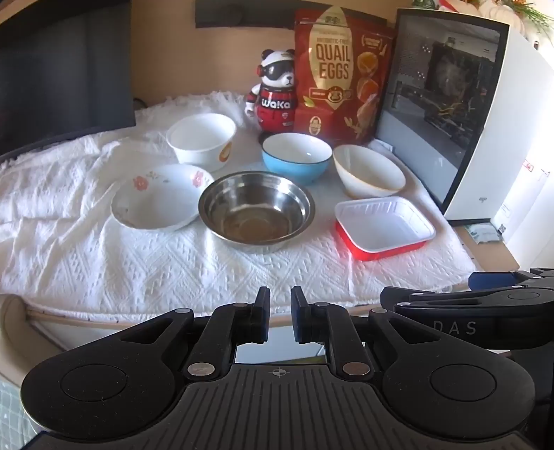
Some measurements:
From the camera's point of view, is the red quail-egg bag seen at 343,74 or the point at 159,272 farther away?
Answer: the red quail-egg bag seen at 343,74
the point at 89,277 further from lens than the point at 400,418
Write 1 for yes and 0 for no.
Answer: 1
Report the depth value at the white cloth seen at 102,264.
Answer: around 33.0cm
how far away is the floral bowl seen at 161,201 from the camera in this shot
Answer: around 44.9cm
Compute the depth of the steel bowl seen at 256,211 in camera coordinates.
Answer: around 45.0cm
